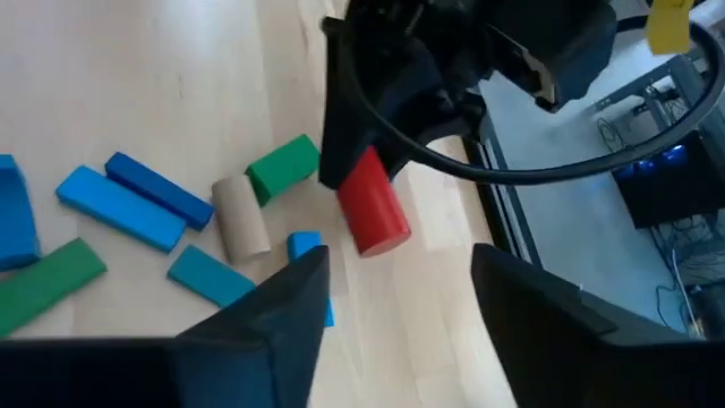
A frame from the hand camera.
If the plain wood cylinder seen at (245,237) and the green block seen at (41,283) were accidentally swapped, on which side of the plain wood cylinder seen at (245,237) would the green block seen at (41,283) then be, left or right?
(A) right (B) left
A

Were the photo reflected across its vertical midline, where would the green block seen at (41,283) end up, left or right?
(A) right (B) left
A

